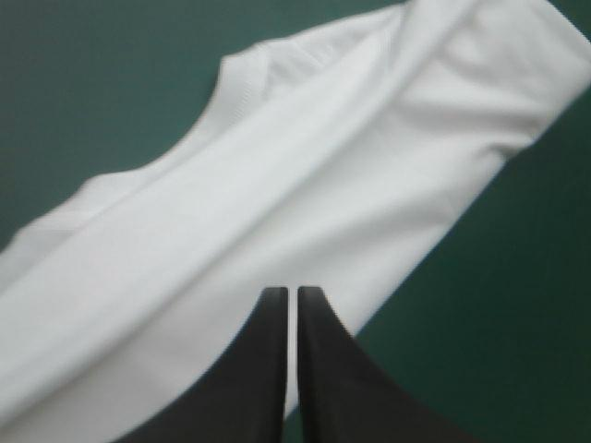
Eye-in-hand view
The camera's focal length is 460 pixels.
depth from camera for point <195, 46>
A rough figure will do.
27 centimeters
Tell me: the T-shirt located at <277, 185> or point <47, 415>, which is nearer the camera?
point <47, 415>
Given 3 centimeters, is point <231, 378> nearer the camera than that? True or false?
false
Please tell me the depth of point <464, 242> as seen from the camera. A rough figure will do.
30 centimeters
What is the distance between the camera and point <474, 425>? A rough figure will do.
27 centimeters
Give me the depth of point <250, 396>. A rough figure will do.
7 centimeters
